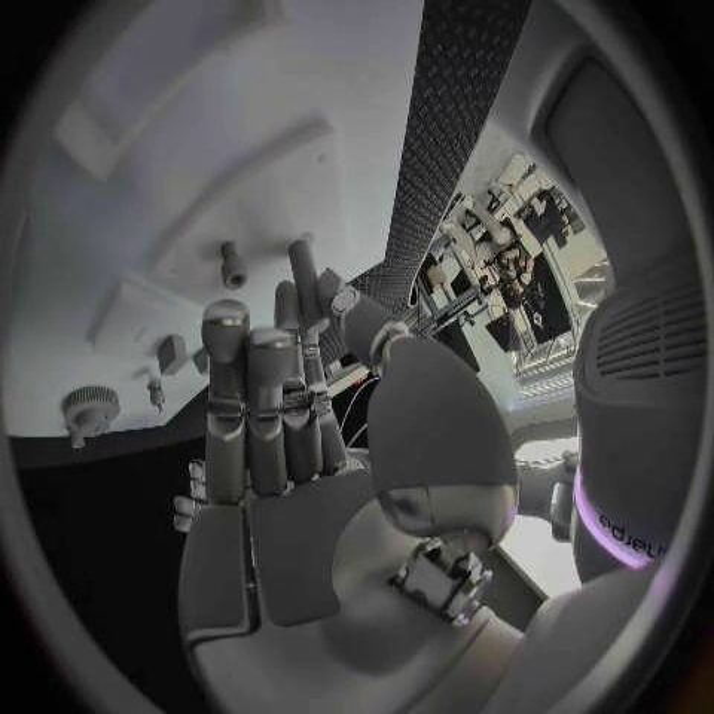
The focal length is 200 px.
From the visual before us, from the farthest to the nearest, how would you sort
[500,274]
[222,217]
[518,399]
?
[518,399] → [500,274] → [222,217]

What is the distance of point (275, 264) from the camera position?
0.13 m

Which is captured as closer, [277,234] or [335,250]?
[277,234]

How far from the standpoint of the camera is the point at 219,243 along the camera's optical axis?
0.292 ft

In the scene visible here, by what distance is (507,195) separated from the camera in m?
1.65

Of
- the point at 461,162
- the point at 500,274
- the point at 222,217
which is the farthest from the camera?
the point at 500,274

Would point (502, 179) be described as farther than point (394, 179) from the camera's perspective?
Yes

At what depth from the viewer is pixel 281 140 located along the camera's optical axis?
0.07 metres

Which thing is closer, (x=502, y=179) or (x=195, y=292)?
(x=195, y=292)

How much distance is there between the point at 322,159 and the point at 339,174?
0.056 feet

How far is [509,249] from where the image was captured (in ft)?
6.10

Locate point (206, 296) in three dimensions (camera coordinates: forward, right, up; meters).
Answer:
(0.112, -0.100, 0.032)

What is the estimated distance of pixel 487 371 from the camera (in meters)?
3.16

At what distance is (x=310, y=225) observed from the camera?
0.12m

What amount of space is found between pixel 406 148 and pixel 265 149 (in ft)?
0.32

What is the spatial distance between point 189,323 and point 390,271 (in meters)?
0.25

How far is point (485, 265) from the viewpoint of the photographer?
2175mm

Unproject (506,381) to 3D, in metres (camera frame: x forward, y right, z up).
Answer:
(3.033, 2.870, -0.395)

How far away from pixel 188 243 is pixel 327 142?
0.272 feet

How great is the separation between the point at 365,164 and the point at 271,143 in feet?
0.20

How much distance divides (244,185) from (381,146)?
3.18 inches

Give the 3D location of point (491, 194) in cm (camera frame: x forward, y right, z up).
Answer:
(171.0, 164.5, 152.5)

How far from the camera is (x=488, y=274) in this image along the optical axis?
7.162ft
